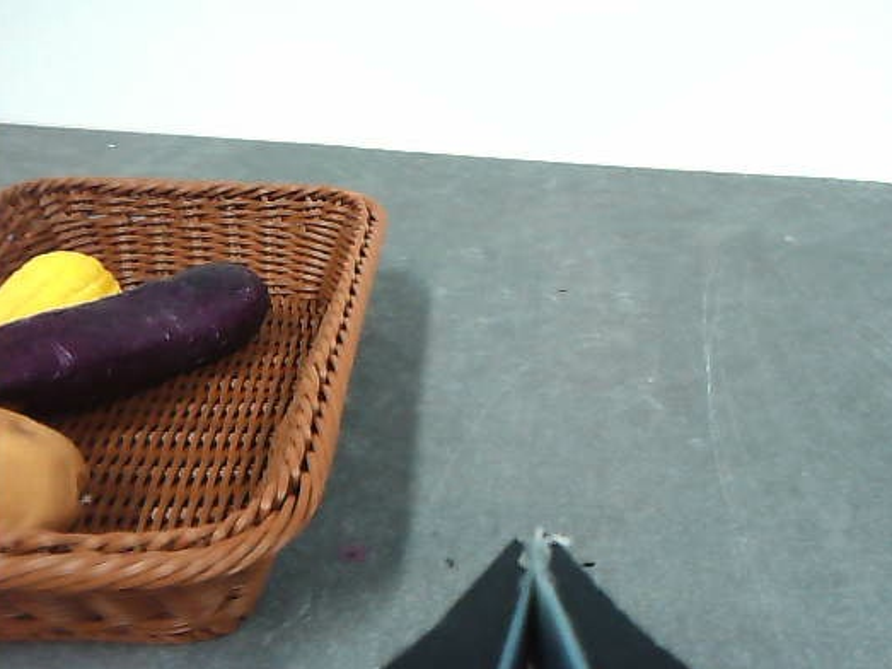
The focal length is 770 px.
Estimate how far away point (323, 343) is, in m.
0.293
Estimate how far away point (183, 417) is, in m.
0.329
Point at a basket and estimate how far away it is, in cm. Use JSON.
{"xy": [208, 461], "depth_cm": 30.9}
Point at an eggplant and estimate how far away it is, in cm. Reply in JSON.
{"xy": [79, 357], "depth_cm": 28.8}
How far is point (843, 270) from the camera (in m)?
0.558
